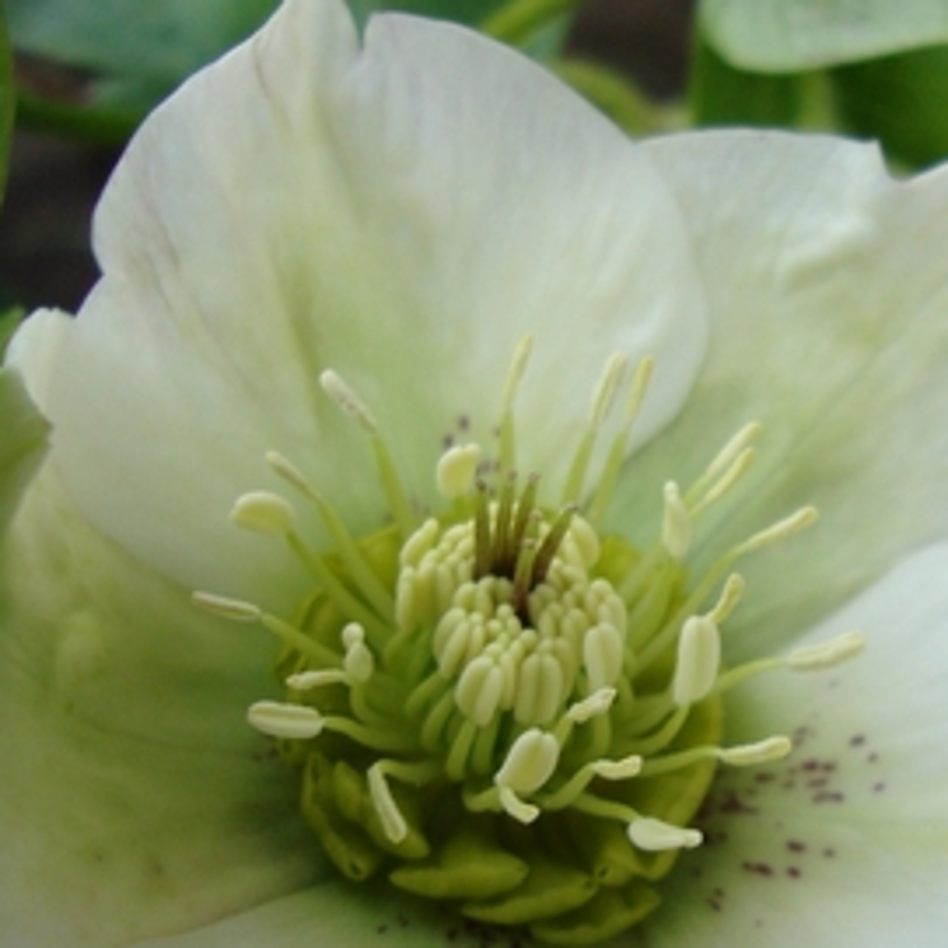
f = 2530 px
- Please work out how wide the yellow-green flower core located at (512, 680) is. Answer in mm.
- 27 millimetres.
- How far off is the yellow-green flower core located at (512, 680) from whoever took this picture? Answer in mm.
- 117 millimetres.
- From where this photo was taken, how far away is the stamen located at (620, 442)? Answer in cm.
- 12 centimetres.
